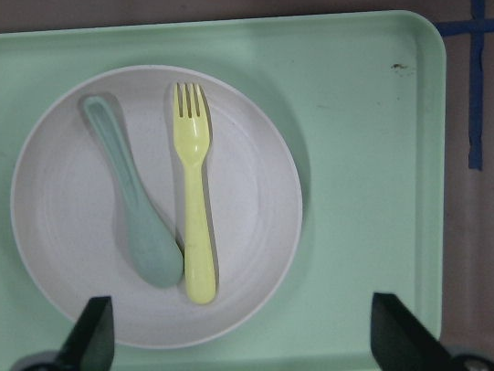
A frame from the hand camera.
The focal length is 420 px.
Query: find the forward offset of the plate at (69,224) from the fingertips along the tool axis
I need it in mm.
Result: 155 mm
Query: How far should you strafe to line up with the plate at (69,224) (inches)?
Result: Left 4.6 in
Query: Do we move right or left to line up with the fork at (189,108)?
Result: Left
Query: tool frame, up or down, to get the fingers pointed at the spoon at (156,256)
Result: Down
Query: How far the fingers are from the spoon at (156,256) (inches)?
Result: 6.5 in
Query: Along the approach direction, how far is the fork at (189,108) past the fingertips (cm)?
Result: 14.6 cm
